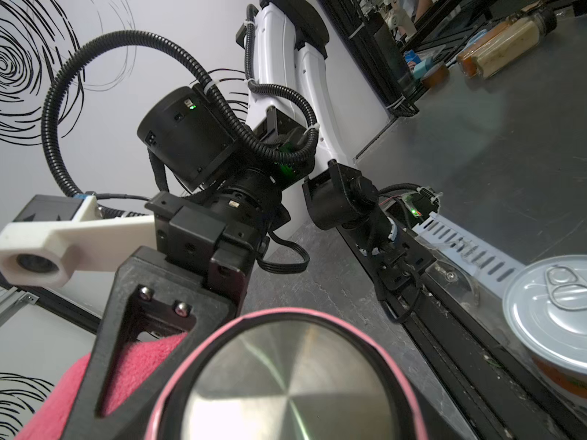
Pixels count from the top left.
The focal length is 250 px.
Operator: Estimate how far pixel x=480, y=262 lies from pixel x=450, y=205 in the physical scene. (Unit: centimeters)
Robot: 10.2 cm.
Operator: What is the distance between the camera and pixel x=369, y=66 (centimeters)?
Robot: 58.7 cm.
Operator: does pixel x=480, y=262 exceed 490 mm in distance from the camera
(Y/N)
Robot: N.
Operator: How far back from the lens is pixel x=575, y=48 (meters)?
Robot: 0.378 m.
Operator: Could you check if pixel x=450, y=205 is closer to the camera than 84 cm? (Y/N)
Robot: Y.
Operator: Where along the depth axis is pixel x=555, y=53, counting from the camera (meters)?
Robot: 0.397 m.
